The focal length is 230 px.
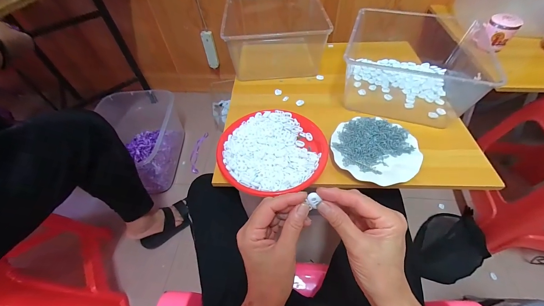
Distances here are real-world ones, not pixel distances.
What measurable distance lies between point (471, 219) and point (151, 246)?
1.171 m

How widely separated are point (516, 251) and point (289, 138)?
3.081 feet

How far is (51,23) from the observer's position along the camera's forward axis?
1067 millimetres

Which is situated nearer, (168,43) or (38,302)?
(38,302)

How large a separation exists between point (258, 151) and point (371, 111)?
0.324 metres

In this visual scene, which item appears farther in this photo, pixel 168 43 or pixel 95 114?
pixel 168 43

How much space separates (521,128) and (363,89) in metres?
0.867

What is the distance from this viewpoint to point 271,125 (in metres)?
0.541

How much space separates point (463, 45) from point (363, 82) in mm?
293

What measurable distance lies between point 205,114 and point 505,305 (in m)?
1.413

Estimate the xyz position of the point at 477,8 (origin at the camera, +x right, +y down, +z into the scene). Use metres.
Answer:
(0.668, -0.468, 0.748)

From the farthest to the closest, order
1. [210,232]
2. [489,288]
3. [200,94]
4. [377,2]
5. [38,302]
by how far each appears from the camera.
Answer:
[200,94]
[377,2]
[489,288]
[38,302]
[210,232]

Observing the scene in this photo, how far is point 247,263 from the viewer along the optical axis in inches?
9.60

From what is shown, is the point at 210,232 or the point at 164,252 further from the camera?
the point at 164,252

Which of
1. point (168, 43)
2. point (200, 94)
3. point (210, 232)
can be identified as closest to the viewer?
point (210, 232)

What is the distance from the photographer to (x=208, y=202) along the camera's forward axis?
1.585 ft

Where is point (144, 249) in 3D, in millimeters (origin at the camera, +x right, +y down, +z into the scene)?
(-467, 353, 846)

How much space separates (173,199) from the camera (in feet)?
3.343

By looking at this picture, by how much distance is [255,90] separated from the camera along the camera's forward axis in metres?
0.661

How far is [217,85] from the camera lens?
3.995 feet

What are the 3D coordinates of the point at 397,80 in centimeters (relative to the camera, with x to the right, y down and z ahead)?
(35.7, -20.5, 65.2)

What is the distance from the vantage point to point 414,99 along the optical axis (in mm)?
599

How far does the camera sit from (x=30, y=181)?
446 mm
